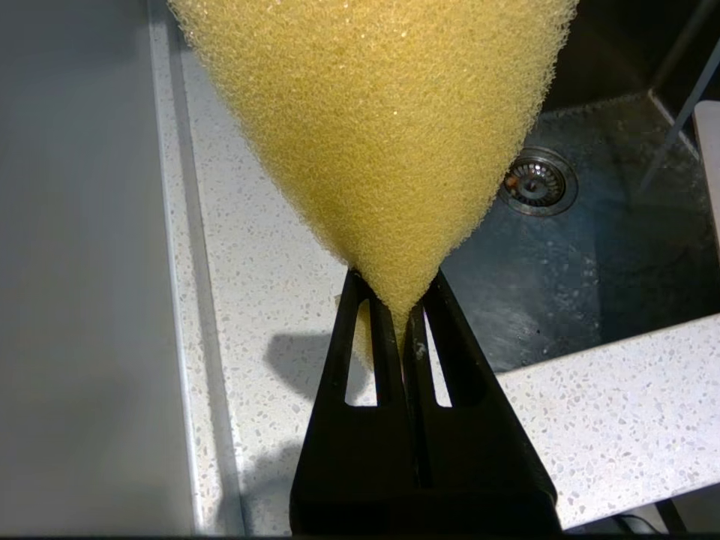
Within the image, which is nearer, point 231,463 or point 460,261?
point 231,463

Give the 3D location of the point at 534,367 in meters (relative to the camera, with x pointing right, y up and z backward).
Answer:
(0.119, -0.067, -0.330)

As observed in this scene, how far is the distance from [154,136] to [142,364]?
0.190 m

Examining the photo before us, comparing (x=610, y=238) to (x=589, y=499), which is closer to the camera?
(x=589, y=499)

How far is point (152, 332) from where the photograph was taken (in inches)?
10.69

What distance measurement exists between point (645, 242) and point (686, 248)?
50 mm

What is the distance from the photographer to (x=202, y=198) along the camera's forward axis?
15.76 inches

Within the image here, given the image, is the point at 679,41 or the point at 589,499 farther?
the point at 679,41

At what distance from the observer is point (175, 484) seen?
9.73 inches

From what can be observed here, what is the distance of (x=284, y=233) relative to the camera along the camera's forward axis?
0.385 meters

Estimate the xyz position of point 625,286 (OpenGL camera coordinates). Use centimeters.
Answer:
(32.7, -2.1, -59.7)

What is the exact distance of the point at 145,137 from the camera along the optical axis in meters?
0.339

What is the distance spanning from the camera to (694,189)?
2.165 ft

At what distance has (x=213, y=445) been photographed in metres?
0.273

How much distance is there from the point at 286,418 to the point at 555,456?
0.174 metres

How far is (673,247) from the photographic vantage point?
62.3 centimetres
